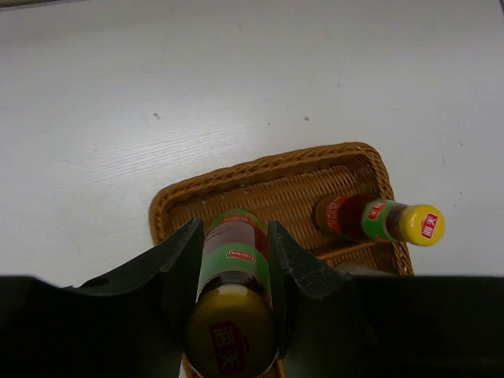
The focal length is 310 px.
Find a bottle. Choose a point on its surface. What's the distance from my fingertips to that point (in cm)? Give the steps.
Where the fingertips would meet: pixel (234, 226), depth ≈ 14.9 cm
Bottle: pixel (359, 216), depth ≈ 30.4 cm
Ahead = object depth − fingertip depth = 30.4 − 14.9 = 15.5 cm
Right of the fingertips ≈ 11.7 cm
Down from the fingertips ≈ 0.8 cm
Total distance = √(ahead² + right² + down²) = √(15.5² + 11.7² + 0.8²) = 19.4 cm
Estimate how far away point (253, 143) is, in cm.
42.5
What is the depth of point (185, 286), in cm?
10.6
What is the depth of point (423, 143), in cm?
46.9
